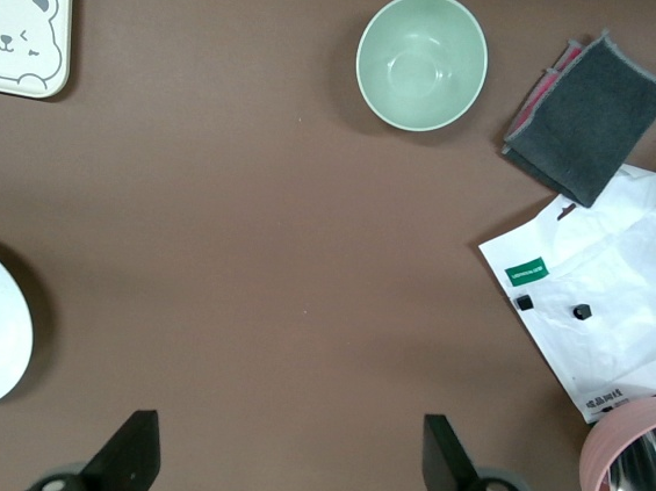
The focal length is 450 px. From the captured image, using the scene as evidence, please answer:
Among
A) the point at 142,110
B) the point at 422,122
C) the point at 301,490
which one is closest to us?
the point at 422,122

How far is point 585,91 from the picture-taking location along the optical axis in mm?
455

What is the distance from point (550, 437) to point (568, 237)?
0.823 ft

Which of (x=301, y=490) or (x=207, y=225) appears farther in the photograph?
(x=301, y=490)

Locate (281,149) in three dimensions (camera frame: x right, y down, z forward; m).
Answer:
(-0.050, -0.103, 0.486)

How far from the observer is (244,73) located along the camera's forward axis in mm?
473

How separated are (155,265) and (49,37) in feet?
0.85

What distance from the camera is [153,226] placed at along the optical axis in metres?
0.51

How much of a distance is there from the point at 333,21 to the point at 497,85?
0.18 meters

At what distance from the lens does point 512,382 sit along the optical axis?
0.53 meters

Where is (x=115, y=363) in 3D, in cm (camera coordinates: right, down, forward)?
(-25.9, 14.4, 53.8)

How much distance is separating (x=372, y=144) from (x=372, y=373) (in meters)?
0.27

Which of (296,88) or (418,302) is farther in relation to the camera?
(418,302)

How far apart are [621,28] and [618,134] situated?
10.4 centimetres

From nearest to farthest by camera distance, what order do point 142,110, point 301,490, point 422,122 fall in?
point 422,122
point 142,110
point 301,490

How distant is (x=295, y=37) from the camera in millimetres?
465

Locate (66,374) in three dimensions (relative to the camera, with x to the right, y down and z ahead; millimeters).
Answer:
(-323, 159, 543)

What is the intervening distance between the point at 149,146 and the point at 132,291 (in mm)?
168

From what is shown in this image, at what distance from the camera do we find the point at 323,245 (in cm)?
50.4

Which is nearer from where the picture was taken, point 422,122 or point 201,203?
point 422,122

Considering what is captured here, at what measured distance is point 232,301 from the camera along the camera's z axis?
520mm

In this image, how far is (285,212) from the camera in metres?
0.50

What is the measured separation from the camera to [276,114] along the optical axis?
480mm
